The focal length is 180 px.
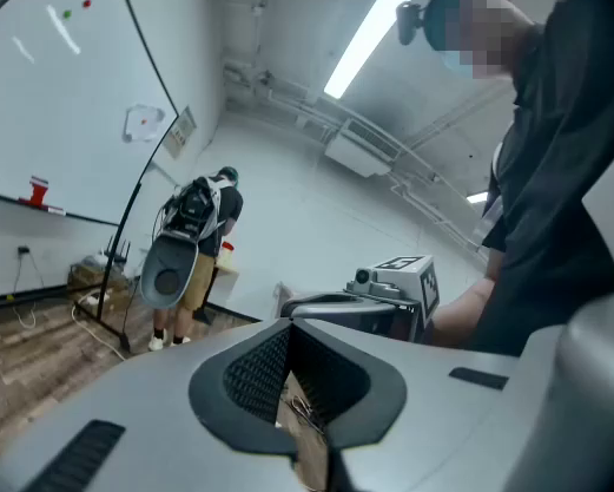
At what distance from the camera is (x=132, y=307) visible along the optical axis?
1291 millimetres

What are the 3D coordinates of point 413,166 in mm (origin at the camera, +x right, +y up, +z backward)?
(1946, 1382, -2817)

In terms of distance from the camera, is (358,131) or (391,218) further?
(391,218)

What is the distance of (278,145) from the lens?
2.59 meters

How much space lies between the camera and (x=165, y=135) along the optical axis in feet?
2.87

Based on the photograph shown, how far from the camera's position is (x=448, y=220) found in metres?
3.63

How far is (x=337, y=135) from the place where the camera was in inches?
90.69

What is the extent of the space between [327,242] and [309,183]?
100.4 centimetres

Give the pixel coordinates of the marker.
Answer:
(53, 210)

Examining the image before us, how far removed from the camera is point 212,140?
2.26 meters

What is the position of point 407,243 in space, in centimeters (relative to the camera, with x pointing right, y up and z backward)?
(207.3, 2.3, -348.1)

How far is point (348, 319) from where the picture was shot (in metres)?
0.15

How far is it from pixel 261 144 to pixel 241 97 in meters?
0.83

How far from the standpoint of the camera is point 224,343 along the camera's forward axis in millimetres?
76

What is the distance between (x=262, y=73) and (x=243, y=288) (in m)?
2.97

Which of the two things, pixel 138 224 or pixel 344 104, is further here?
pixel 344 104

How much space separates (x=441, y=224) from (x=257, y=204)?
419.5 cm

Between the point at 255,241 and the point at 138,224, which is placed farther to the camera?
the point at 255,241
